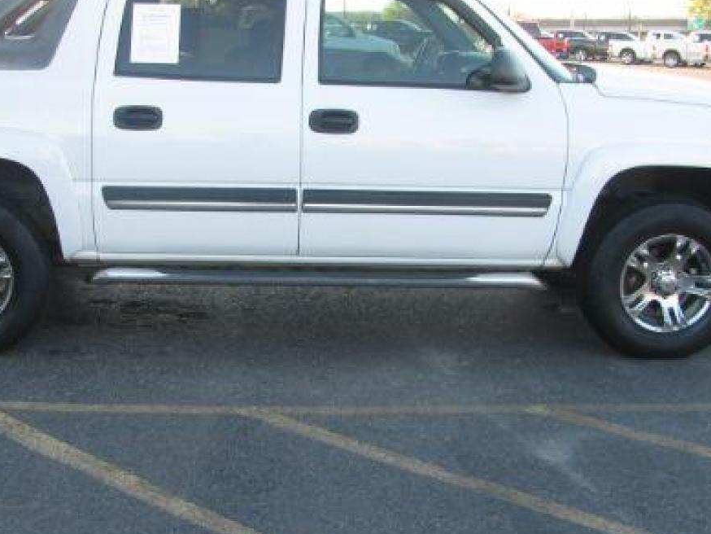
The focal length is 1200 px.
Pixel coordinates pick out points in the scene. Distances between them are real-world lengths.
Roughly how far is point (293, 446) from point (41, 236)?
2.03 metres

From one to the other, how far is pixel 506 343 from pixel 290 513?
275 centimetres

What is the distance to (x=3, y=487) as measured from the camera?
4495 mm

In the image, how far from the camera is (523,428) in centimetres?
539

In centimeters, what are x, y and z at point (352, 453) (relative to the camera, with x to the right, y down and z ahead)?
(-1, 78, 499)

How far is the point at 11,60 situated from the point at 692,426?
371 cm

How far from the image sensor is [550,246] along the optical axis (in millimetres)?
6252

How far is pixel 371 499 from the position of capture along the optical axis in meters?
4.52

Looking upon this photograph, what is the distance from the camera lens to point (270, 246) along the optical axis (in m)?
6.11

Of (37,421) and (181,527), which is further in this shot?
(37,421)

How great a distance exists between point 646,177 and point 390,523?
9.97 ft

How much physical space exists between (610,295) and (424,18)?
1743 mm

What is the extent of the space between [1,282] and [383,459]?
8.05 ft

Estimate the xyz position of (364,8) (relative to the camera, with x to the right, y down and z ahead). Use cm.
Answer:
(5, -133, 621)

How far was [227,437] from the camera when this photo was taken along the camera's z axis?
16.9 feet

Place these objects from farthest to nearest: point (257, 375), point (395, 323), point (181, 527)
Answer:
point (395, 323)
point (257, 375)
point (181, 527)

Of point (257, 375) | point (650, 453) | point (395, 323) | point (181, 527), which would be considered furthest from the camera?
point (395, 323)

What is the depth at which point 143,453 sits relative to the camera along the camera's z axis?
4901mm

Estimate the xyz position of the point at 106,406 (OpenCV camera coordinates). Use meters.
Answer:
(-1.16, 0.65, 5.49)

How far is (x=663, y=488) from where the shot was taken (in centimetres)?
476

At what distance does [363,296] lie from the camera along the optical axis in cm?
792

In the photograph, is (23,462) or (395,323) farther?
(395,323)
